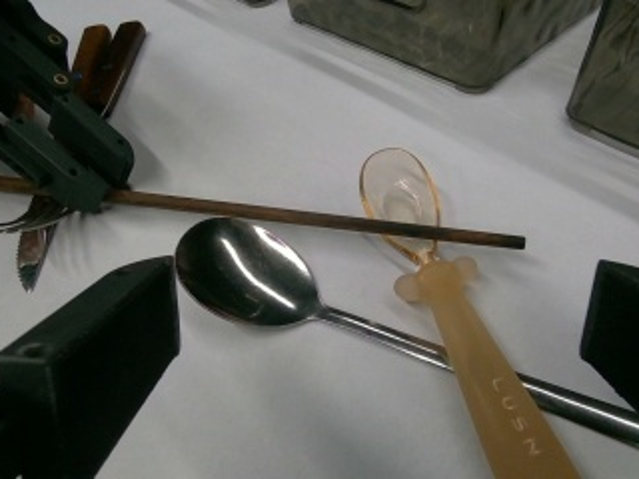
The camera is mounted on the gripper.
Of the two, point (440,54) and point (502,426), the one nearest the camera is point (502,426).
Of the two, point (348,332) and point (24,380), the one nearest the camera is point (24,380).
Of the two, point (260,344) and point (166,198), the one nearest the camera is point (260,344).
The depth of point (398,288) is 14.2 cm.
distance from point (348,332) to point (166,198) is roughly 9.4 cm
